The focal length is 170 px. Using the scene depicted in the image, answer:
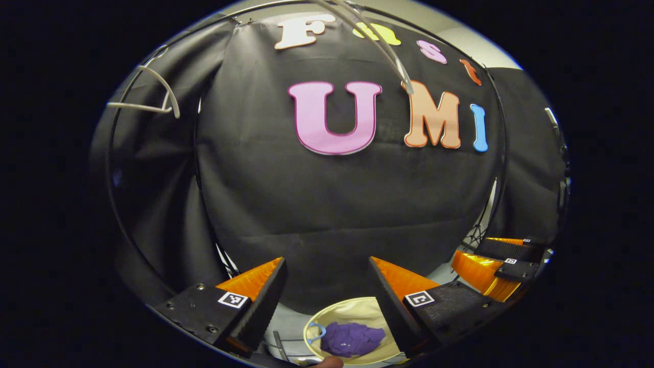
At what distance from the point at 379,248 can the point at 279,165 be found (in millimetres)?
526

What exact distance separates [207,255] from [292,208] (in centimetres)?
39.4

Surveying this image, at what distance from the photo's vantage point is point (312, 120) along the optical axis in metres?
0.47

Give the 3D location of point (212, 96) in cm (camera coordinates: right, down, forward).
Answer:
(-40.8, -36.0, 39.0)

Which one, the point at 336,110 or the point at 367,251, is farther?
the point at 367,251

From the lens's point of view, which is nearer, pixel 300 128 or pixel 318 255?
pixel 300 128

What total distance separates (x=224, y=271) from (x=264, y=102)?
2.367 feet

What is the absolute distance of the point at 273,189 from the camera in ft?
1.64

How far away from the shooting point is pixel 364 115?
475mm

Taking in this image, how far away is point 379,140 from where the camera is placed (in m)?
0.50

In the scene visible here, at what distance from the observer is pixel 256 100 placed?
0.44m

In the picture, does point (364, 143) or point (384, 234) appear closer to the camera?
point (364, 143)

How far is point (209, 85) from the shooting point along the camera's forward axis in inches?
14.41

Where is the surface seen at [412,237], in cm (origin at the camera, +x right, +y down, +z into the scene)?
(37.7, 26.2, 61.2)

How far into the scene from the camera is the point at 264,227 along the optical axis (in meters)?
0.52

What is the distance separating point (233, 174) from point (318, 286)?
641mm

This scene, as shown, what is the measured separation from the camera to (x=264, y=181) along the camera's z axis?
488 millimetres
